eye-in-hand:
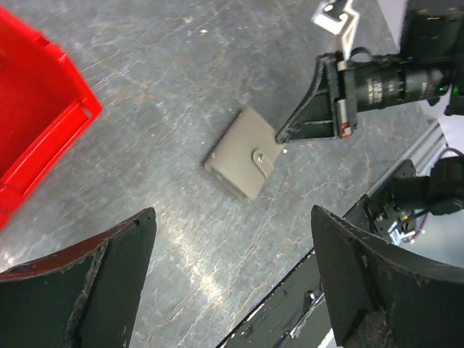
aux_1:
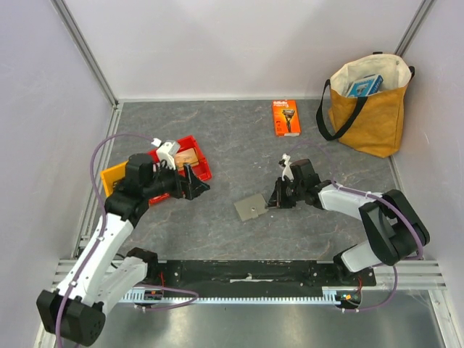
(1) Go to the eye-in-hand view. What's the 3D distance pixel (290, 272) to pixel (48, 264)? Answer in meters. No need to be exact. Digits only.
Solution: 0.38
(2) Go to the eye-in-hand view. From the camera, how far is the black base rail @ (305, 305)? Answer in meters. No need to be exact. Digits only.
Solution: 0.41
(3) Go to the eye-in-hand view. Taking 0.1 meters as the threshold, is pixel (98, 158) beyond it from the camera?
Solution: Yes
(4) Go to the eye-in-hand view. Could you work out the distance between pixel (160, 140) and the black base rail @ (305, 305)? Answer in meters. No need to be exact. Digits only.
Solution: 0.30
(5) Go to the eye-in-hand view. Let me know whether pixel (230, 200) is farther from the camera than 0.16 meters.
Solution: Yes
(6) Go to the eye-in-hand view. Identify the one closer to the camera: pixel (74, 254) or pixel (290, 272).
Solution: pixel (74, 254)
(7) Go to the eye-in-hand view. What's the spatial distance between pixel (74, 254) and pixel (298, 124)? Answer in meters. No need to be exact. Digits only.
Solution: 0.33
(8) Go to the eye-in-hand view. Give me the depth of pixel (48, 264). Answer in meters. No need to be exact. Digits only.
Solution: 0.07
